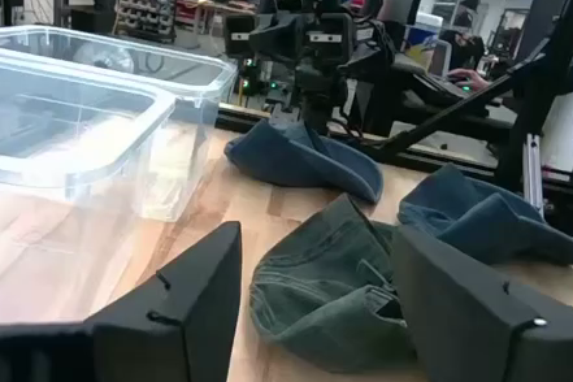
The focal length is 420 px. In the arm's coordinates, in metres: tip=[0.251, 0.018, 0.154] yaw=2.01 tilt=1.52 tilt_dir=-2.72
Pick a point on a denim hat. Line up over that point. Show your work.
Denim hat: pixel (287, 157)
Spot straight below the gripper: below the image
Error right in the image ≈ 0.020 m
Error up in the image ≈ 0.394 m
Image right, in the arm's axes = (cos(yaw), sin(yaw)) = (cos(2.01), sin(2.01)) = (-0.425, 0.905)
Image up, in the arm's axes = (-sin(yaw), cos(yaw)) = (-0.905, -0.425)
Move = error right × image right + error up × image up = 0.020 × (-0.425, 0.905) + 0.394 × (-0.905, -0.425) = (-0.365, -0.149) m
Target = tip + move = (0.251, 0.018) + (-0.365, -0.149) = (-0.114, -0.131) m
Length of the move = √((-0.365)² + (-0.149)²) = 0.394 m
Lined up before moving (within 0.02 m)? 0.394 ≥ 0.02, so no
